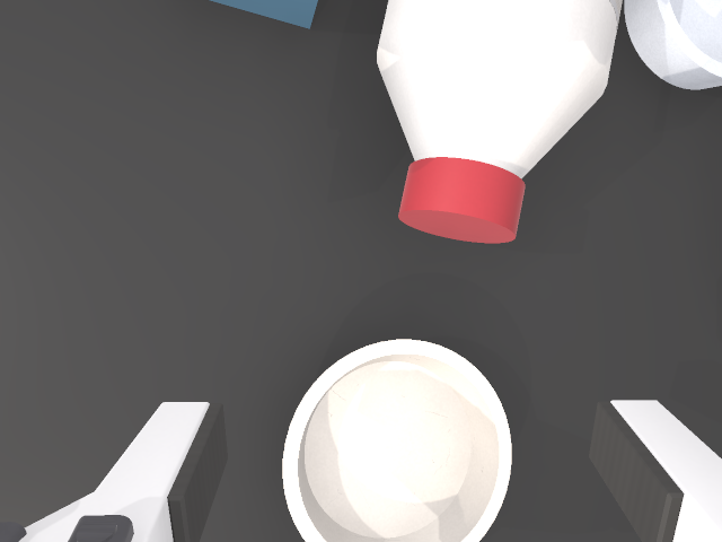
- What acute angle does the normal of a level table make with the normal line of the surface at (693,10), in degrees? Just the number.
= 0
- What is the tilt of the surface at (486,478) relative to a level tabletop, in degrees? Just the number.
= 76
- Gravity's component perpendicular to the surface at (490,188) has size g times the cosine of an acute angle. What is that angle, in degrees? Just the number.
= 2
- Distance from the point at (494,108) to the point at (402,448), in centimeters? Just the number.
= 9.7
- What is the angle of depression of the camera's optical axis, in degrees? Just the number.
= 76
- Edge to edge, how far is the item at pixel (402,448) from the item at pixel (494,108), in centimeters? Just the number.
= 3.0
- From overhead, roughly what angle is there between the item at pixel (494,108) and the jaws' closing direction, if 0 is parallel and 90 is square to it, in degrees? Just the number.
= 77
